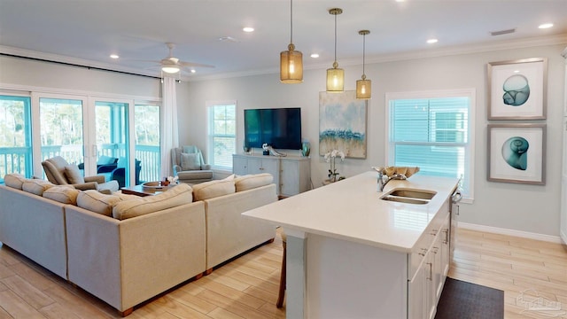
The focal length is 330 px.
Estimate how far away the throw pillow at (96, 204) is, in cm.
274.5
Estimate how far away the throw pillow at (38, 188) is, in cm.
341.6
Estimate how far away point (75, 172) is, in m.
5.01
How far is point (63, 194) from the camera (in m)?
3.07
